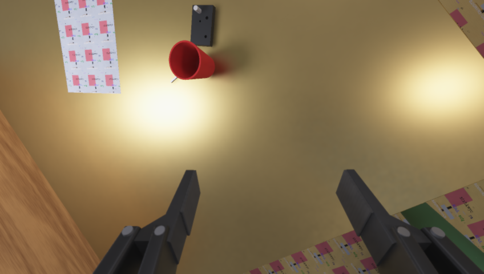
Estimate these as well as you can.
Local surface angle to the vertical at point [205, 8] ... 90°
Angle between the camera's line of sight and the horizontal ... 69°
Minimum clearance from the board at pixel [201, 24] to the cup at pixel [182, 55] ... 1.6 cm
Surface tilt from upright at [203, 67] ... 8°
